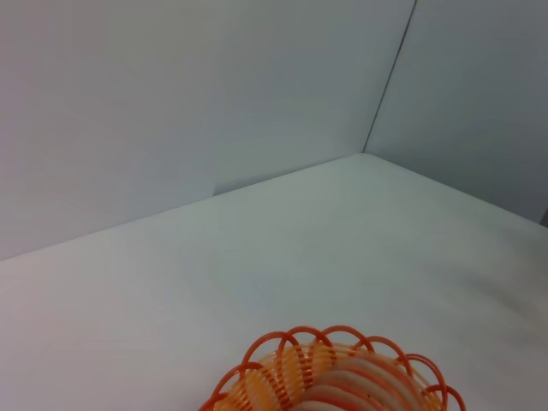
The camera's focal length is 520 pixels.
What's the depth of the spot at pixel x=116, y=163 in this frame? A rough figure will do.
455 mm.
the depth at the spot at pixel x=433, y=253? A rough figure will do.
593 mm.
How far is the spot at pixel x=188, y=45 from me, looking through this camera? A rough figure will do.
462 mm.
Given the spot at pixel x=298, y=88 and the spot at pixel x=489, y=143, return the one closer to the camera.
The spot at pixel x=298, y=88.
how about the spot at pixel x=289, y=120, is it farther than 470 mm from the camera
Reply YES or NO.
YES.
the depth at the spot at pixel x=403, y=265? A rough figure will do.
548 mm.
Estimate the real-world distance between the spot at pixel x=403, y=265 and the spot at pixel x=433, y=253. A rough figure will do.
65 mm.
